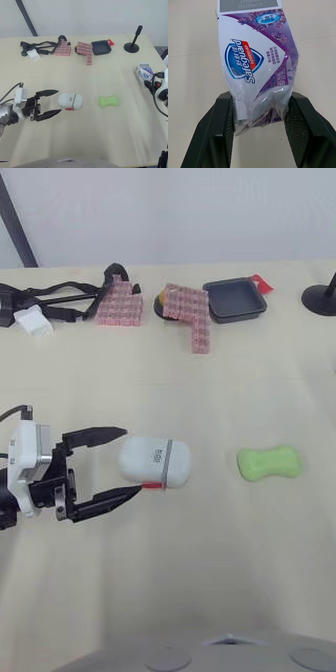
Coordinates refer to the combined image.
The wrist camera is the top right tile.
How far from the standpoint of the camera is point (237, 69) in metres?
0.089

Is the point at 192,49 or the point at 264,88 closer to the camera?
the point at 264,88

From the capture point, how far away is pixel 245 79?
86 mm

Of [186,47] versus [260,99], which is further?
[186,47]

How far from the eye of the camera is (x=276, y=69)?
90mm

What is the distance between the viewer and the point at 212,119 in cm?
6.4

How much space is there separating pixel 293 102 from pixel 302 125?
0.61 inches

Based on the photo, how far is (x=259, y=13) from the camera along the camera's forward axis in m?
0.112

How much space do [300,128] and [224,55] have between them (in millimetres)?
65

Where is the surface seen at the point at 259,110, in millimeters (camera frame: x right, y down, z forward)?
(4, 16, 82)

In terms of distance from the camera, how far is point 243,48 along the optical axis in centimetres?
9.6

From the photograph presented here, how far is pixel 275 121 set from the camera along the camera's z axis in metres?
0.097

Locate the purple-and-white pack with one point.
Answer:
[254,53]

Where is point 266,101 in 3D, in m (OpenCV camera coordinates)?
(0.009, 0.011, 0.082)

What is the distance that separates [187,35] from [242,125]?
0.204m

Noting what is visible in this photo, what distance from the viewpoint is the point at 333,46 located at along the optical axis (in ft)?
0.563

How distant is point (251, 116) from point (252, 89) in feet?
0.054

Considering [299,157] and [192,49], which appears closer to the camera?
[299,157]
